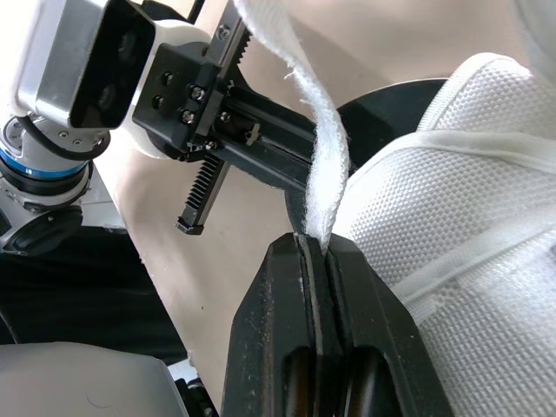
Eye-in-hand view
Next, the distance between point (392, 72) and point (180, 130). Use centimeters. 10.0 cm
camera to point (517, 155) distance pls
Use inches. 3.6 in
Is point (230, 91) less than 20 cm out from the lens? Yes
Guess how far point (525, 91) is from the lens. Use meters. 0.102 m
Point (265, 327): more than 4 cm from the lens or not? Yes
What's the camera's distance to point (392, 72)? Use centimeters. 15.7 cm
